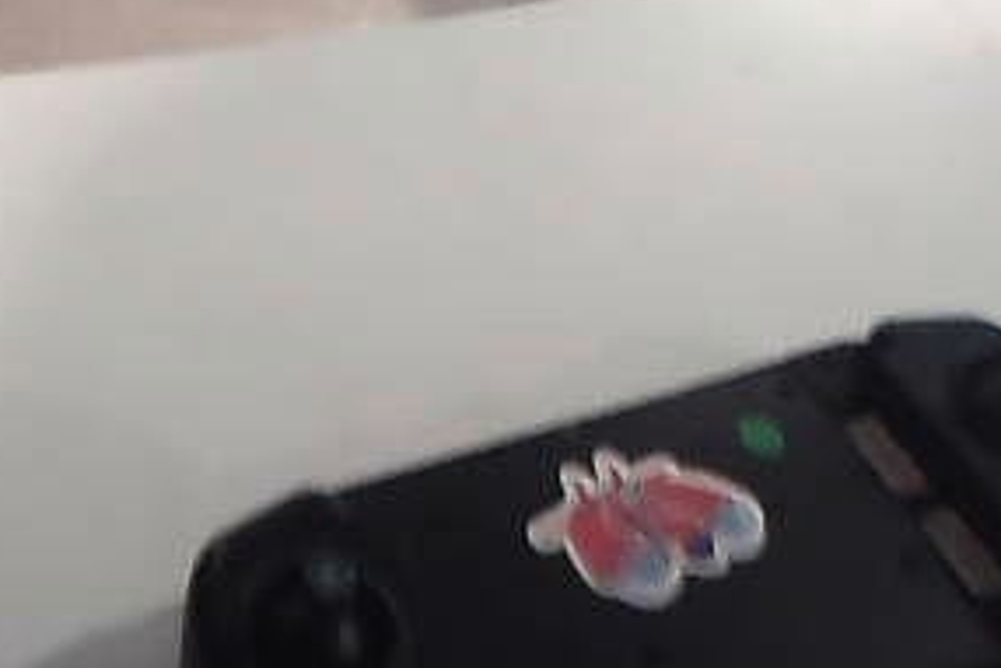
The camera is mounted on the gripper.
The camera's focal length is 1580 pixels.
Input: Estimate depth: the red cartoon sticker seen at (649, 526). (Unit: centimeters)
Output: The red cartoon sticker seen at (649, 526) is at a depth of 32.3 cm.
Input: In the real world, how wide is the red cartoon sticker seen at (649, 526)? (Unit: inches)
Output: The breadth of the red cartoon sticker seen at (649, 526) is about 1.5 in.
